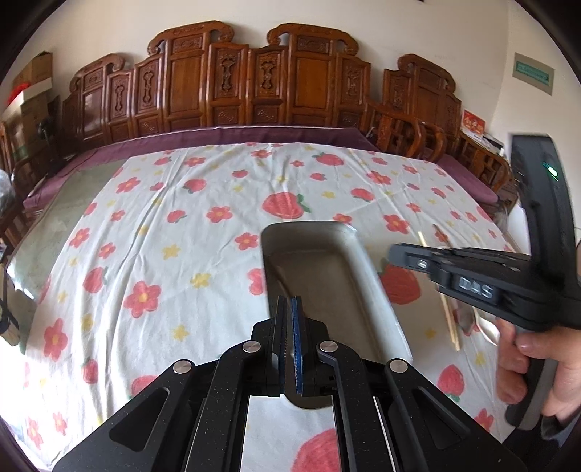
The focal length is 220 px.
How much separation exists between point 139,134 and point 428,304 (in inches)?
58.52

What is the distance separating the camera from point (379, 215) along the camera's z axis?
39.1 cm

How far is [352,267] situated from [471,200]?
569 millimetres

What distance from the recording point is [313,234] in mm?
288

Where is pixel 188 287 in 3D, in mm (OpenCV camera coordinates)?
(-126, 49, 255)

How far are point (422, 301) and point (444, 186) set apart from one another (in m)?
0.475

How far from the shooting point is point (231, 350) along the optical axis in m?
0.074

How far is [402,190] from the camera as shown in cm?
47.3

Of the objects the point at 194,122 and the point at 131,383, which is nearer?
the point at 131,383

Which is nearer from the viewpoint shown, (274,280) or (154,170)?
(274,280)

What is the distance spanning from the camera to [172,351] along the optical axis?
0.197 meters

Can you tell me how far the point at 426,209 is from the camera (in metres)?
0.432

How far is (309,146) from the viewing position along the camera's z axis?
591 millimetres

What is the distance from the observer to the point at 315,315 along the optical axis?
24.6 centimetres

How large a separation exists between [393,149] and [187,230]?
935mm

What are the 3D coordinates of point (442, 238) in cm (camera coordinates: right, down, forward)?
(30.1, -1.7, 36.7)

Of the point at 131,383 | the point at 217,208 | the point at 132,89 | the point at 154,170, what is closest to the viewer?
the point at 131,383
